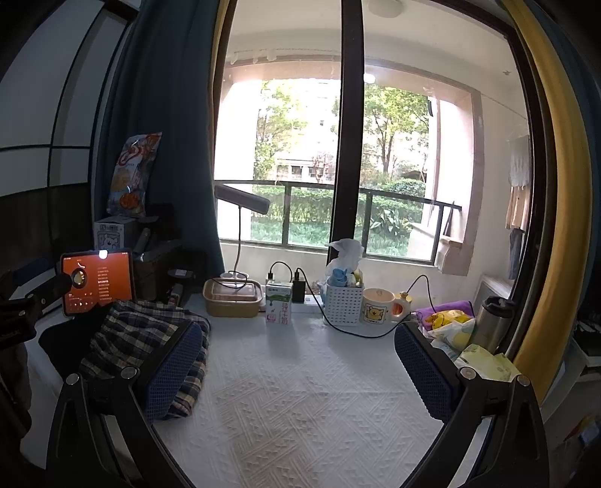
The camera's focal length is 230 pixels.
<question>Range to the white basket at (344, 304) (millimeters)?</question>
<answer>584</answer>
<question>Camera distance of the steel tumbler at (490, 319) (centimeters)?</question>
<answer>35.1</answer>
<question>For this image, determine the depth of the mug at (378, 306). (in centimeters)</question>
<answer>57.4</answer>
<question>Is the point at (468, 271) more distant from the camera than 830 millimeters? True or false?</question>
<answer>True</answer>
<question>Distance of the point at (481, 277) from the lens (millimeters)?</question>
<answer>1832</answer>
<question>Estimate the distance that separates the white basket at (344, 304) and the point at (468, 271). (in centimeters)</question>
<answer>206.7</answer>
